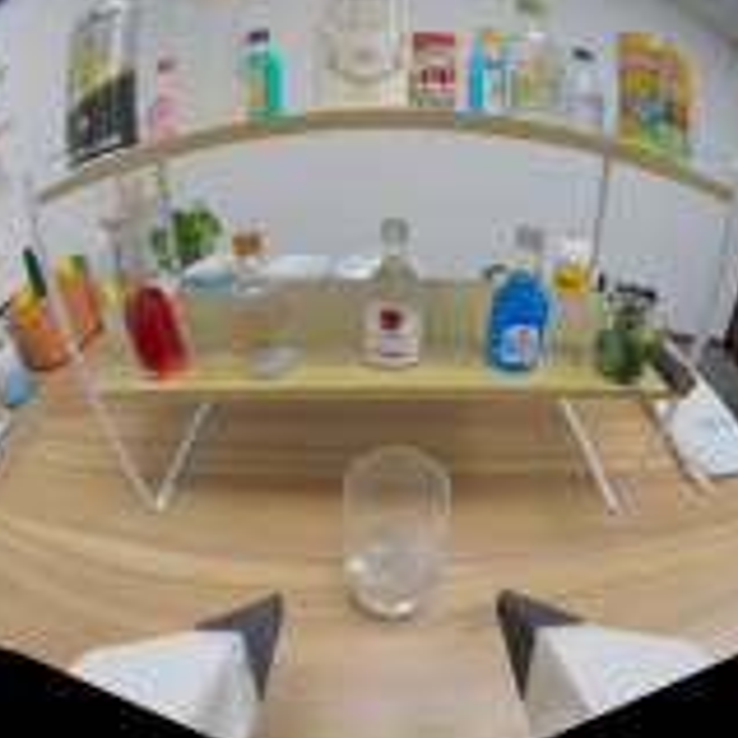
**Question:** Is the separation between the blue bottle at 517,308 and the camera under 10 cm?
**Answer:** nope

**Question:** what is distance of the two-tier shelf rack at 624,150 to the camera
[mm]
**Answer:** 167 mm

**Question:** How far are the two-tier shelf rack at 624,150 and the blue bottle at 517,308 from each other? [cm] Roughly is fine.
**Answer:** 13 cm

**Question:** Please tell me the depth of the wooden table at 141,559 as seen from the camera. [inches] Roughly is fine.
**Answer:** 12 in

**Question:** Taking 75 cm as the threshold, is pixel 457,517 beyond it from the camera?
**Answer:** nope

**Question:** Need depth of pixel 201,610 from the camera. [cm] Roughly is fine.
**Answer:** 27 cm

